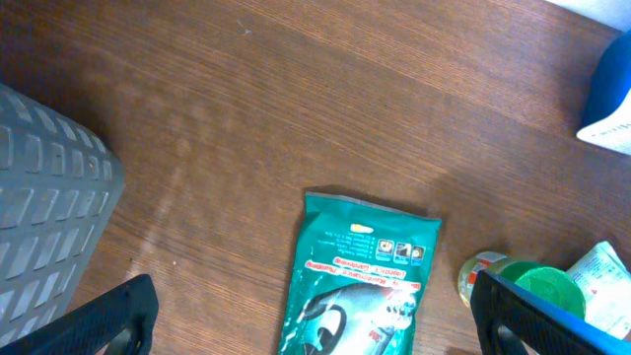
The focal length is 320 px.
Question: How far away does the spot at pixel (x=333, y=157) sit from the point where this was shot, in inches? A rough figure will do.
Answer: 14 inches

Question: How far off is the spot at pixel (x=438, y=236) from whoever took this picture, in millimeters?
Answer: 341 millimeters

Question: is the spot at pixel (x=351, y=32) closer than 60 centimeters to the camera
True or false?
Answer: True

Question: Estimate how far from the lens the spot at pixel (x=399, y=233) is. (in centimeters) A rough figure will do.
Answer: 31 centimeters

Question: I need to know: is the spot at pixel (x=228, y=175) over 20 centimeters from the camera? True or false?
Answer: True

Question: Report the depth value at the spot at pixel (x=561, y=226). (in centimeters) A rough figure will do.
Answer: 35 centimeters

